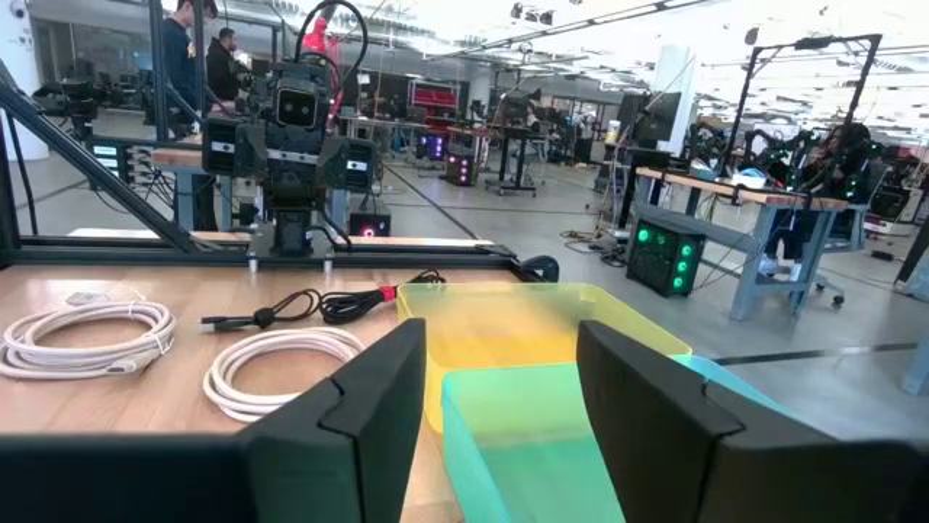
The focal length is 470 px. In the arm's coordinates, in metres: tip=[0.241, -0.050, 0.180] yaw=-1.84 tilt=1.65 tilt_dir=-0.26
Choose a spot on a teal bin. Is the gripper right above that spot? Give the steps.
Teal bin: at (524, 462)
Going straight down, the gripper lands: below the image
Offset right in the image ≈ 0.056 m
Offset up in the image ≈ 0.201 m
Image right, in the arm's axes = (cos(yaw), sin(yaw)) = (cos(-1.84), sin(-1.84)) = (-0.266, -0.964)
Image up, in the arm's axes = (-sin(yaw), cos(yaw)) = (0.964, -0.266)
Move = offset right × image right + offset up × image up = 0.056 × (-0.266, -0.964) + 0.201 × (0.964, -0.266) = (0.179, -0.107) m
Goal = tip + move = (0.241, -0.050) + (0.179, -0.107) = (0.420, -0.157) m
Length of the move = √(0.179² + (-0.107)²) = 0.209 m
Lined up (within 0.02 m)? 0.209 ≥ 0.02, so no
